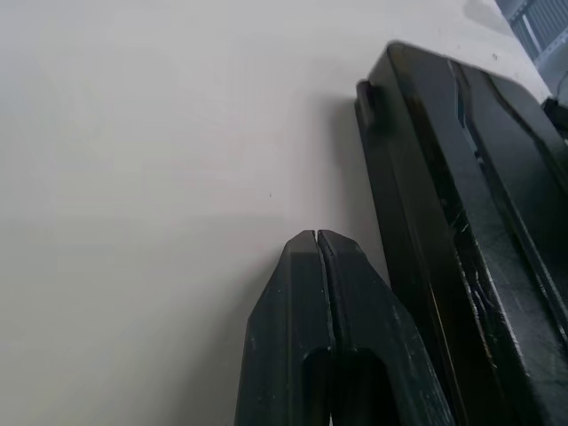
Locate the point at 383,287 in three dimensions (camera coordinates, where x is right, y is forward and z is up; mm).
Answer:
(19, 67, -13)

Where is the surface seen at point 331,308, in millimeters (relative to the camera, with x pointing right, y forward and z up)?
(9, 63, -16)

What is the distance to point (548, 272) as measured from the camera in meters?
0.089

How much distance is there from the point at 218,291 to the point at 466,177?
76 mm

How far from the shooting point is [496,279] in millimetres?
82

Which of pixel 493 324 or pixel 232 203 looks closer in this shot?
pixel 493 324

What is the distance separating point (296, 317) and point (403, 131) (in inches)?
3.21

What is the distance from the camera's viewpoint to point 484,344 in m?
0.074

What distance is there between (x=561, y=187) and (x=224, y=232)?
116mm

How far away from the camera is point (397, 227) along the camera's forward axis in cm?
10.9

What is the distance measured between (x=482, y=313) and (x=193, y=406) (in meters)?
0.067

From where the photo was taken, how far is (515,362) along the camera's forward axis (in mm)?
70

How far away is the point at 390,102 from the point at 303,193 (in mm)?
49

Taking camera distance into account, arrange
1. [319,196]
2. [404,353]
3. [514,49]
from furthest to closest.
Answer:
[514,49] > [319,196] > [404,353]

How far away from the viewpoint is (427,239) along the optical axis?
93 millimetres

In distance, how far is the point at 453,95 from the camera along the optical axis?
13.0 centimetres

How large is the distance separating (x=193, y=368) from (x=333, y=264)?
4.0 cm

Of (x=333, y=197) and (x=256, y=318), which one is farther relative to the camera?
(x=333, y=197)

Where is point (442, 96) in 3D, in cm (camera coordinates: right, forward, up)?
(5.8, 12.6, 4.5)

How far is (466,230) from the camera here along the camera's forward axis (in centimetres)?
8.5

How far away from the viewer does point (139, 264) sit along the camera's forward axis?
0.286ft

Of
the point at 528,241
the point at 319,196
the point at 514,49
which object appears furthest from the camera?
the point at 514,49
